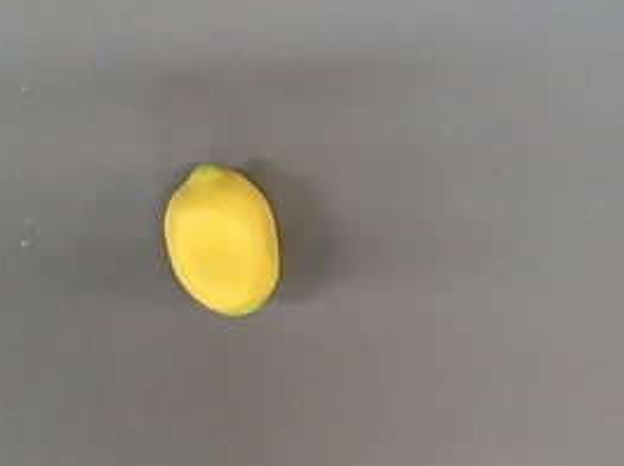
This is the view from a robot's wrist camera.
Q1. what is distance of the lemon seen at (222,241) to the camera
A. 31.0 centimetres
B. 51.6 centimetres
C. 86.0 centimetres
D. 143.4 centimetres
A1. B. 51.6 centimetres

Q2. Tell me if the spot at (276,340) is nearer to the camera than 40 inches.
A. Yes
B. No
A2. A. Yes

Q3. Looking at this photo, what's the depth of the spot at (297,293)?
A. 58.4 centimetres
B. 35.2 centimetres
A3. A. 58.4 centimetres

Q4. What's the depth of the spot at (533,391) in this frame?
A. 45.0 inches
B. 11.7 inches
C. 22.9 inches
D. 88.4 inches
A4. C. 22.9 inches

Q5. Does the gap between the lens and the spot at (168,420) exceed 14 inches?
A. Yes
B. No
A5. A. Yes

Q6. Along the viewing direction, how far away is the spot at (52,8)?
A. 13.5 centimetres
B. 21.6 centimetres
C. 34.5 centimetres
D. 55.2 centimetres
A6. D. 55.2 centimetres

